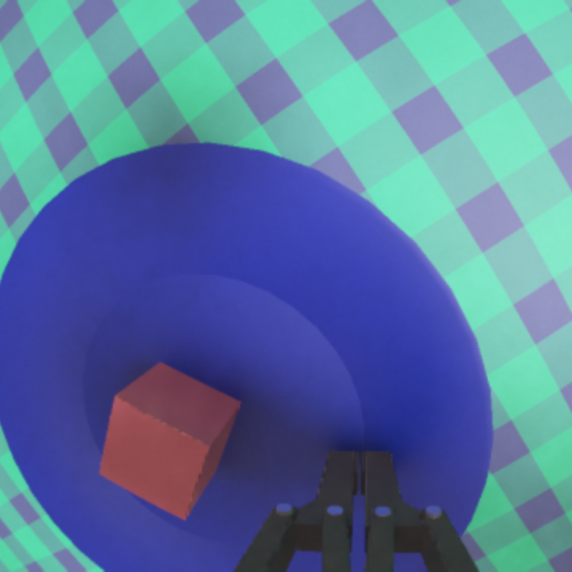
**Tell me whether the block sits left of the fingers. (yes/no)**
Yes.

**hmm, the plate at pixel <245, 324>... left of my hand or right?**
left

**How far is the spot at pixel <40, 166> from where the fingertips are? In m, please. No need to be exact. Number only.**
0.18

**In the wrist camera image, what side-to-side and up-down translation aligns the tool tip with the spot at pixel <486, 504>? In m, please. No need to be exact. Number only. Positive means right and up.**
(0.05, -0.03)

**which direction should the robot hand go, and how much, to face the spot at pixel <553, 464> straight on
In m, please. No need to be exact. Number only. Count right and up as positive.**
(0.08, -0.01)

